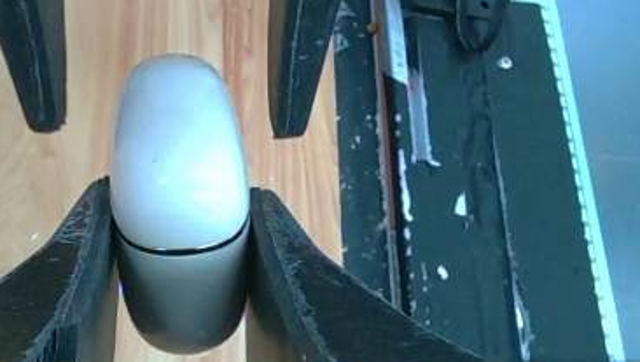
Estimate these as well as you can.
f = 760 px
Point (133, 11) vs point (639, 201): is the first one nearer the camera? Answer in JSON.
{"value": true}
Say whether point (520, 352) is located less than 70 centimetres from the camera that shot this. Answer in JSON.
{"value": true}
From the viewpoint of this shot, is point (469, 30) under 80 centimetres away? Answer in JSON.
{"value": true}
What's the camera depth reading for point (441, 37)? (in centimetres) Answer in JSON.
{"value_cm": 49.7}
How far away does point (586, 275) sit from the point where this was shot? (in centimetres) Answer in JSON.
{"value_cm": 47.2}
